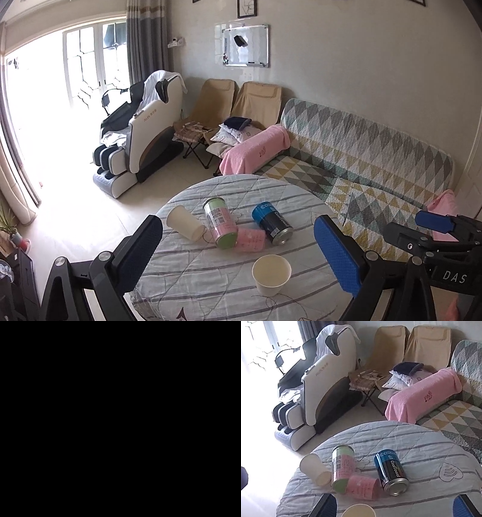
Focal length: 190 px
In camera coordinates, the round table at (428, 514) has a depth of 0.352 m.
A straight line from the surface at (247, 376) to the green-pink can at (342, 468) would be 2.667 m long.
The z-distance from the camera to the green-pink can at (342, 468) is 0.463 m.
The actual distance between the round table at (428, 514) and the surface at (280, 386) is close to 2.227 m.
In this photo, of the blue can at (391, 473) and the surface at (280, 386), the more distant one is the surface at (280, 386).
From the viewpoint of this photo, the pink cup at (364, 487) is 0.411 m away.
